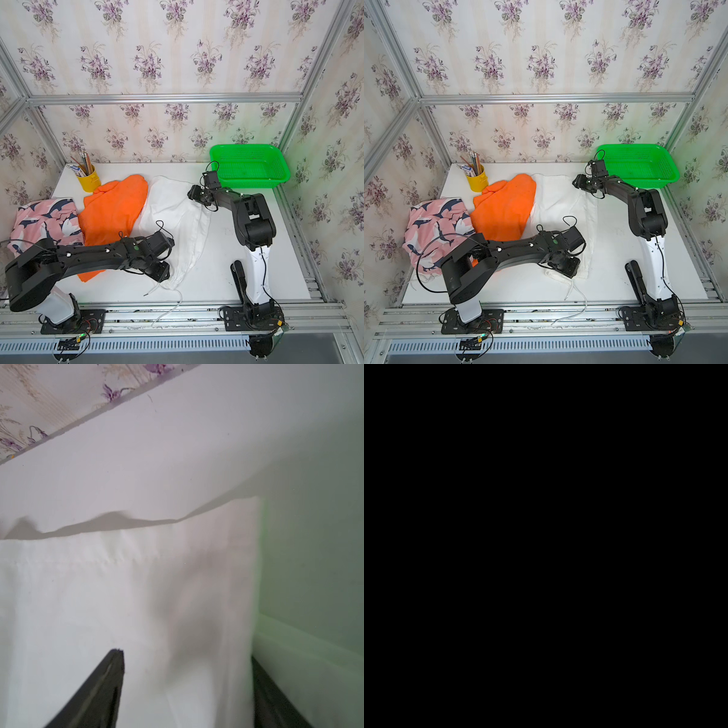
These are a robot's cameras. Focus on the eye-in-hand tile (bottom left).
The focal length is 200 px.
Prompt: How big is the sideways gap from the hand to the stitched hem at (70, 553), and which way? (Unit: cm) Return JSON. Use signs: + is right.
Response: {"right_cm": -8.0}

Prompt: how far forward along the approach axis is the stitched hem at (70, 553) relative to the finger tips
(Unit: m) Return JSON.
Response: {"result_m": 0.074}

